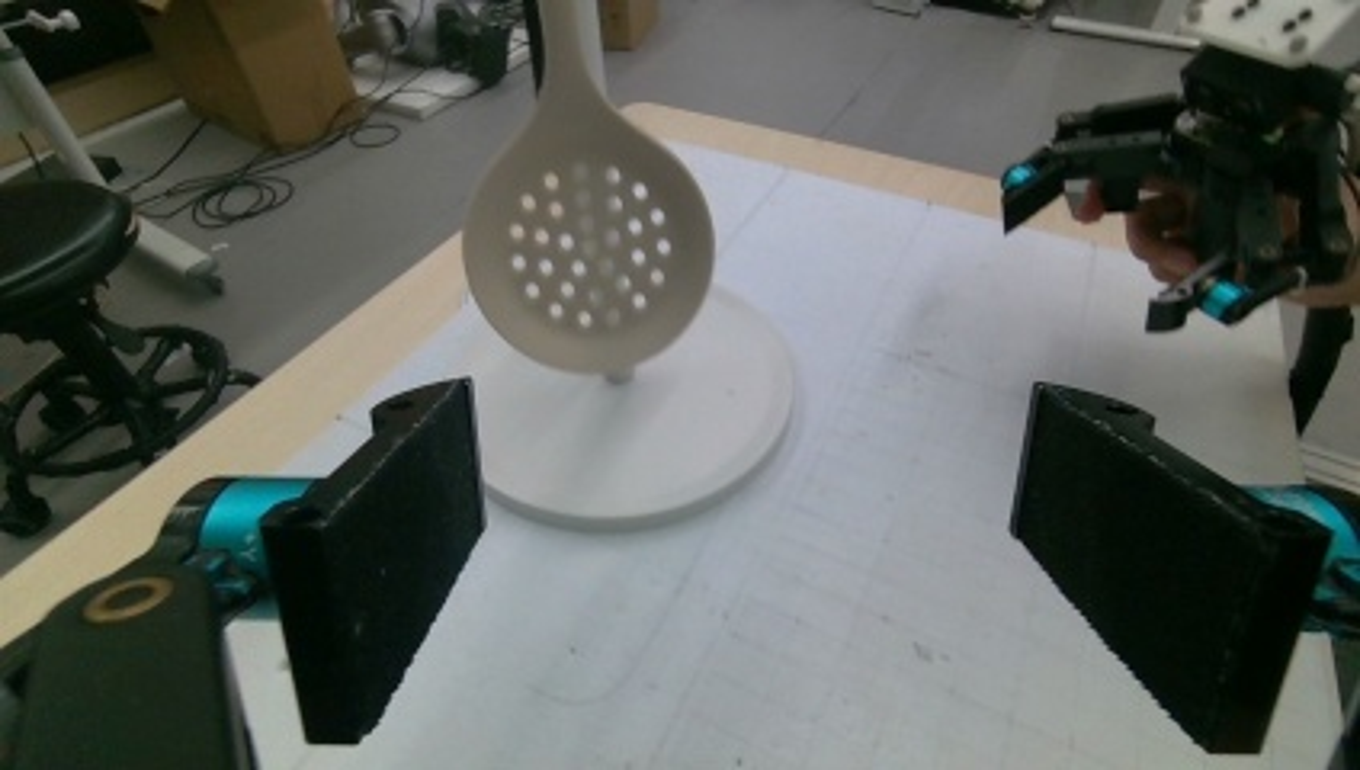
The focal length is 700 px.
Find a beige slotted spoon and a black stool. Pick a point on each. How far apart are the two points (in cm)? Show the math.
Beige slotted spoon: at (588, 232), depth ≈ 27.8 cm
Black stool: at (117, 399), depth ≈ 109.9 cm
Difference in the image plane ≈ 86.5 cm
Depth difference = 109.9 − 27.8 = 82.1 cm
Straight-line distance = √(difference in the image plane² + depth difference²) = √(86.5² + 82.1²) = 119.3 cm
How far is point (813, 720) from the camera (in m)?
0.288
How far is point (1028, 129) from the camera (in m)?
2.039
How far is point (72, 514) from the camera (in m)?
1.111
